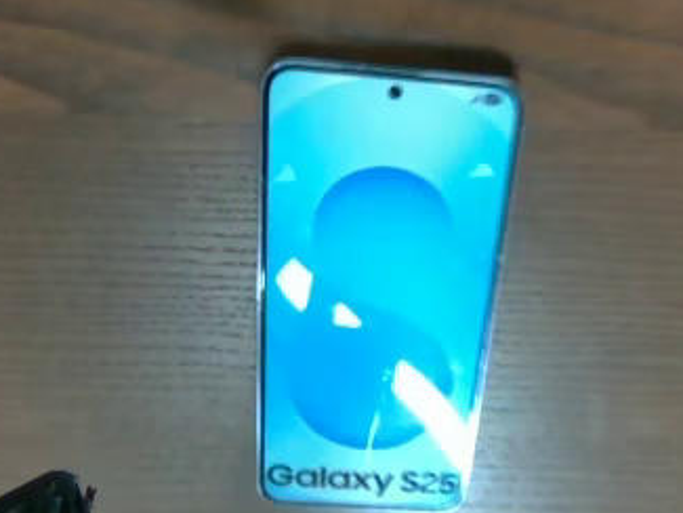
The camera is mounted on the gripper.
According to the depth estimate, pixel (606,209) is 20.0 cm from the camera.
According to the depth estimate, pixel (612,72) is 18.5 cm from the camera.
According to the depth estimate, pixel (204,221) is 20.4 cm from the camera.
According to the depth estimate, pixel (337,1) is 18.0 cm from the camera.
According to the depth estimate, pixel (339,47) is 18.5 cm from the camera.
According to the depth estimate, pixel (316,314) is 20.5 cm from the camera.
